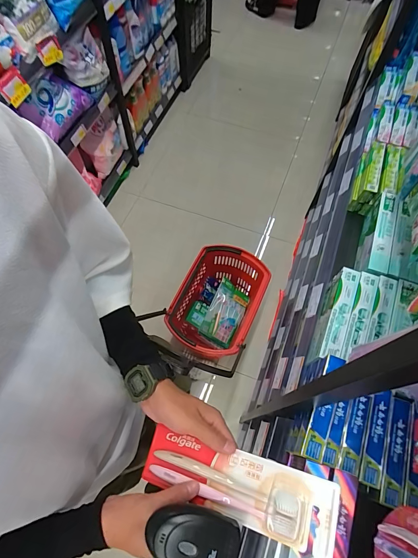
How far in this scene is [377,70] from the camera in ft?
4.098

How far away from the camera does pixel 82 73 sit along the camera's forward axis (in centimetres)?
134.3

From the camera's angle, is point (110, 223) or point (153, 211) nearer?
point (110, 223)

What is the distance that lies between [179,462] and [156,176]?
1.849m

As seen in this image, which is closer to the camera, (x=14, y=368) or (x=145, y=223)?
(x=14, y=368)

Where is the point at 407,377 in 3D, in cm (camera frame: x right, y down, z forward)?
(18.2, 9.2, 28.3)

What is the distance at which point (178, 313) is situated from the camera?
128.6 cm

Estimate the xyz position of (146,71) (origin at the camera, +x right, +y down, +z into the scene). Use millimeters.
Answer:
(-354, -1151, 1833)

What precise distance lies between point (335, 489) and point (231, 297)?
1080mm

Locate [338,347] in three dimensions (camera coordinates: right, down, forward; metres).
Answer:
(0.257, 0.141, 0.619)

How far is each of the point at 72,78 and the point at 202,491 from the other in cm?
157.5

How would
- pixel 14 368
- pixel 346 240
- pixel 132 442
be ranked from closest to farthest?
pixel 14 368, pixel 132 442, pixel 346 240

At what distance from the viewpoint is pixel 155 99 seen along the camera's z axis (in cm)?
199.5

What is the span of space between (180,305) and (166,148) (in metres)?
1.227

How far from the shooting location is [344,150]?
1298 millimetres

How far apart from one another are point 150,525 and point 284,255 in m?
1.579

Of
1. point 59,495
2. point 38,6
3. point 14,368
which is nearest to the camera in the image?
point 14,368

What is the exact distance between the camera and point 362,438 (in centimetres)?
55.5

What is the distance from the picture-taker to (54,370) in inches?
10.82

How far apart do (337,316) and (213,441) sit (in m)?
0.414

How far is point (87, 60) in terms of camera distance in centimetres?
137.3

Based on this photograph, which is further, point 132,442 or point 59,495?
point 132,442

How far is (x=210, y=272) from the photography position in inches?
56.26
